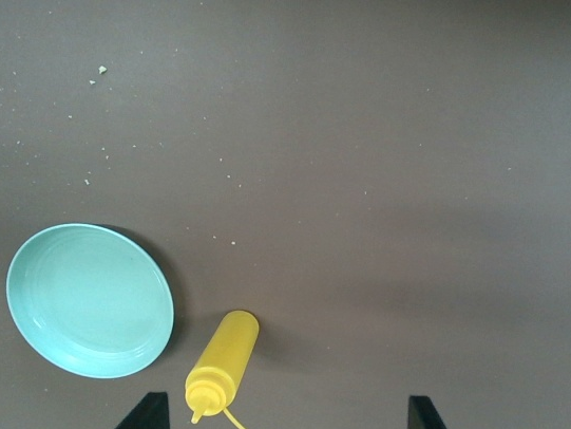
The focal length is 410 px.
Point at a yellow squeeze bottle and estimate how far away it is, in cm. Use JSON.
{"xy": [212, 383], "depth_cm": 36.8}
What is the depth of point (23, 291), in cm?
48.8
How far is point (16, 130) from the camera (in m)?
0.449
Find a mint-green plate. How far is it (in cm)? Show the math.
Location: (90, 300)
Edge pixels: (12, 261), (168, 339)
Apparent span = sqrt((168 - 12)^2 + (339 - 261)^2) = 174 px
Real span ≈ 19.9 cm
Distance = focal length * real span / apparent span = 410 * 19.9 / 174 = 46.9 cm
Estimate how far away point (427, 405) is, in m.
0.137
